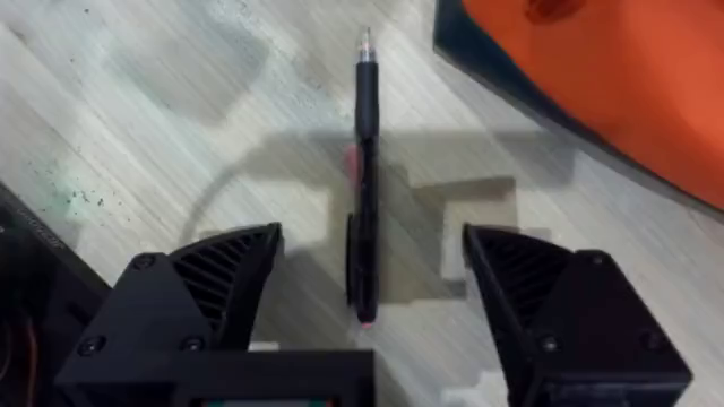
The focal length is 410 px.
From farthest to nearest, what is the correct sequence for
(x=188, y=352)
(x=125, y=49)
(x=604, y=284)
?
1. (x=125, y=49)
2. (x=604, y=284)
3. (x=188, y=352)

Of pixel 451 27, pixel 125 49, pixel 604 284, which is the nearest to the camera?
pixel 604 284

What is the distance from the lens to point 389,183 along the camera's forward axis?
0.687 ft

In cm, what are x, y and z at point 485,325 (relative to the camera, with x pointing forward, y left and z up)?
(21.7, -6.2, -6.7)

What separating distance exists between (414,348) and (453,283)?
0.04 metres

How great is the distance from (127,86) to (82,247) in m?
0.09

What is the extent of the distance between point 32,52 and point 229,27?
0.10 metres

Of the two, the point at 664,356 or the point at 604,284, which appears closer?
the point at 664,356

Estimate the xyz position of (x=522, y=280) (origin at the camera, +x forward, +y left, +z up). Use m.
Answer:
(0.159, -0.060, -0.032)

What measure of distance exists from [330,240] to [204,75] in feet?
0.34

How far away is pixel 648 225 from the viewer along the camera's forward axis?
0.21 metres

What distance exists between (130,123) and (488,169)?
0.18 m

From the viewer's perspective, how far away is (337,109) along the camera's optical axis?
0.673 ft

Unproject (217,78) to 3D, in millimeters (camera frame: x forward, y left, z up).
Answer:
(204, 74, 59)

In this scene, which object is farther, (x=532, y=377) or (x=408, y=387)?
(x=408, y=387)

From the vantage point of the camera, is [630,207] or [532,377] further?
[630,207]

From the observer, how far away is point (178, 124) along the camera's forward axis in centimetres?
20.7

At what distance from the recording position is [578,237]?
211 mm

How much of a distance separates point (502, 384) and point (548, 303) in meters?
0.10

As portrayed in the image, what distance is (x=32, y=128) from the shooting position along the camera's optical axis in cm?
20.7

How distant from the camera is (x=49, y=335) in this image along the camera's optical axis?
205 mm

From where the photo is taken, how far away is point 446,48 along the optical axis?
191mm

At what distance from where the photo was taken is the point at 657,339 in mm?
124
